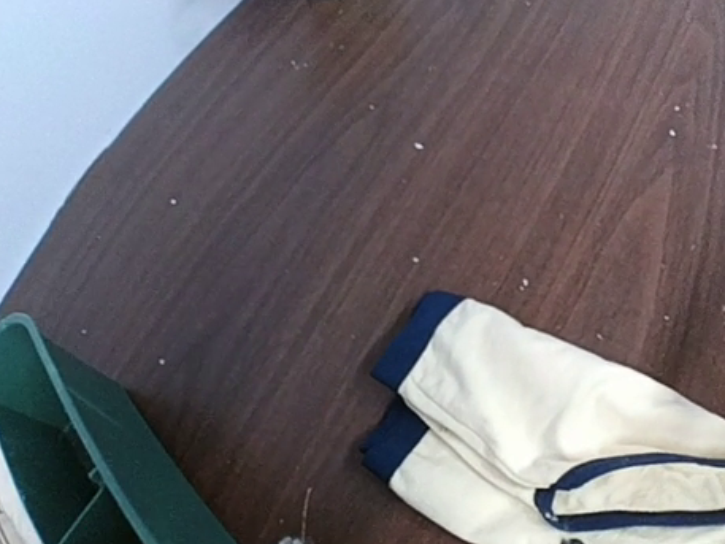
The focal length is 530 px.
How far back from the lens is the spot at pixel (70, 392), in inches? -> 8 inches, roughly.
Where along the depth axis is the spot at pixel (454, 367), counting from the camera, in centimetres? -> Close to 22 centimetres.
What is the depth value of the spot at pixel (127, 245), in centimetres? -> Roughly 36 centimetres from the viewpoint.
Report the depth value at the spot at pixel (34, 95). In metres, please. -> Estimated at 0.38 metres.
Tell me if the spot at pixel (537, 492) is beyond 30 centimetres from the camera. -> nope
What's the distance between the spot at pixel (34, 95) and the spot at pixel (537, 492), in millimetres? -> That's roughly 461 millimetres.
